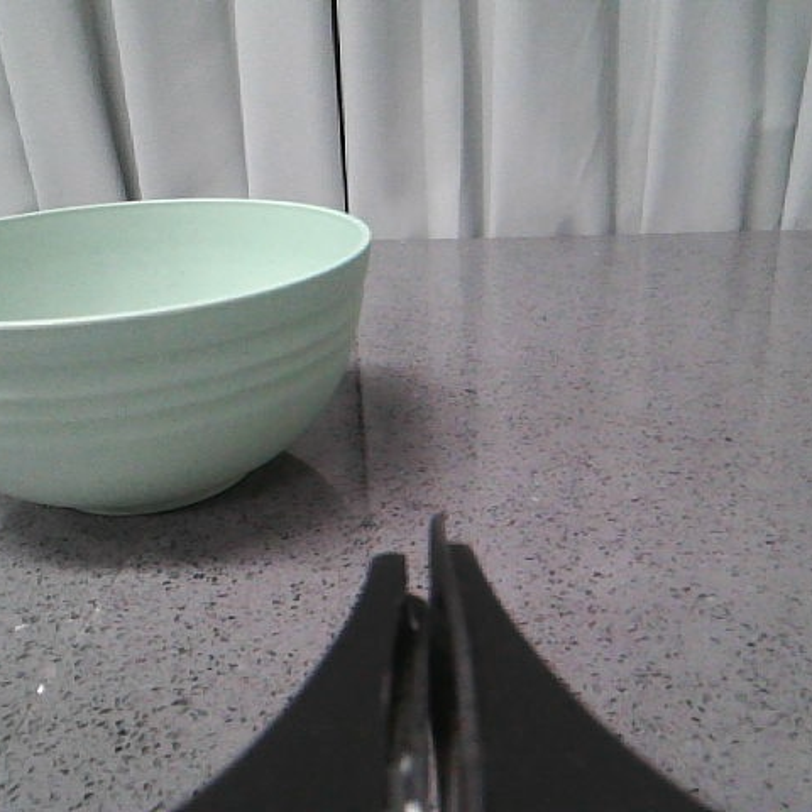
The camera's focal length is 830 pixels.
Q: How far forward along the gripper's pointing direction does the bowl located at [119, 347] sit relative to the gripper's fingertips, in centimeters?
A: 13.5
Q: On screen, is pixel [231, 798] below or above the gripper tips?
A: below
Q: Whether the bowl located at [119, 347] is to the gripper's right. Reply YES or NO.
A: NO
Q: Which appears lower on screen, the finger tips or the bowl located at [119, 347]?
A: the finger tips
